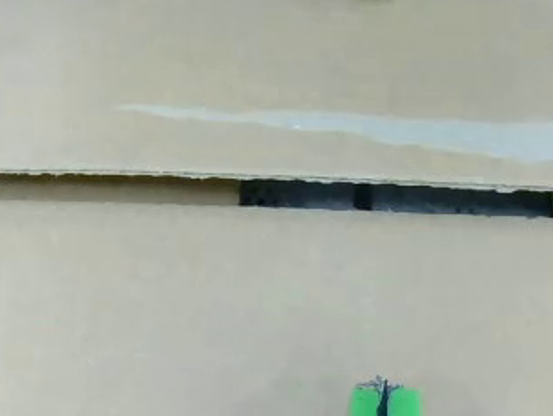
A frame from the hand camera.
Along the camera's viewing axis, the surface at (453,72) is 21.0 cm out.
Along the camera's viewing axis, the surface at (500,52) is 21.5 cm out.
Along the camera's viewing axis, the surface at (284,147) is 19.2 cm out.
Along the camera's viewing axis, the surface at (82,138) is 19.8 cm out.
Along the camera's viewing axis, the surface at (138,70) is 21.5 cm out.
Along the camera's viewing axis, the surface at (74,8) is 24.2 cm out.
